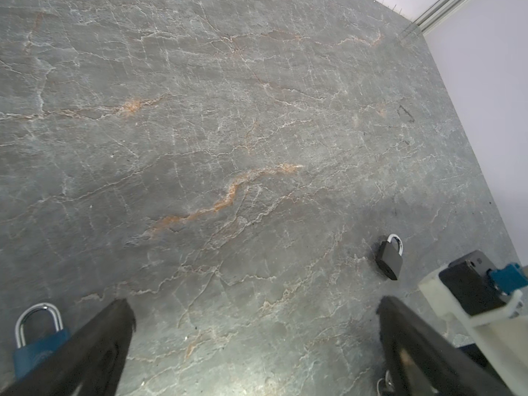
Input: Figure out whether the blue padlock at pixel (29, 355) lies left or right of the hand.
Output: To bring the tool in line with the blue padlock at pixel (29, 355), nudge it left.
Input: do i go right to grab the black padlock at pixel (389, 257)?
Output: yes
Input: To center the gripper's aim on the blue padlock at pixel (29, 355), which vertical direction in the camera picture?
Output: In the camera picture, the vertical way to aim at the blue padlock at pixel (29, 355) is down.
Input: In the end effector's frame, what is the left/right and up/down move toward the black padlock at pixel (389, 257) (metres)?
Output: To center the black padlock at pixel (389, 257) on the tool axis, the gripper moves 0.167m right and 0.127m down.
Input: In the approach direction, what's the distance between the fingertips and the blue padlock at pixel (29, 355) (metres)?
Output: The gripper's remaining advance to be level with the blue padlock at pixel (29, 355) is 0.020m.
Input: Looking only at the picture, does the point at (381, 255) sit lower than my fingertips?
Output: No.
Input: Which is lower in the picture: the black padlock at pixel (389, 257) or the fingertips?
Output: The fingertips are lower in the picture.
